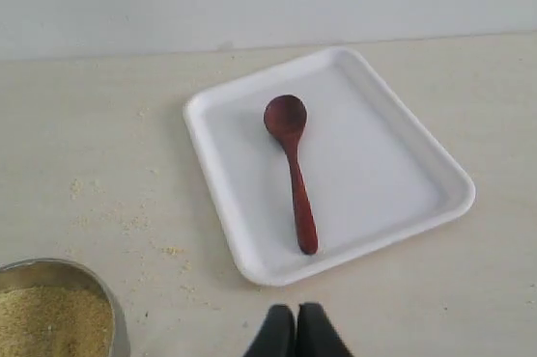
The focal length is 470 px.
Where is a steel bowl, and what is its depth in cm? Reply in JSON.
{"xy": [33, 272], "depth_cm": 31.8}
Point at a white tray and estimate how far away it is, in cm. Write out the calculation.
Pixel: (382, 182)
Edges: (213, 199), (420, 124)
Size in the image = √((420 − 213)² + (199 − 124)²) = 220 px
True size ≈ 19.4 cm
Depth = focal length × true size ÷ size in the image = 470 × 19.4 ÷ 220 = 41.4 cm
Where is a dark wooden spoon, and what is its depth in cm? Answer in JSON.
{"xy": [286, 111], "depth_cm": 45.4}
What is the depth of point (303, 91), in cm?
49.7
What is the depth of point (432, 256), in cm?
35.1
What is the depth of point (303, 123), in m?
0.446
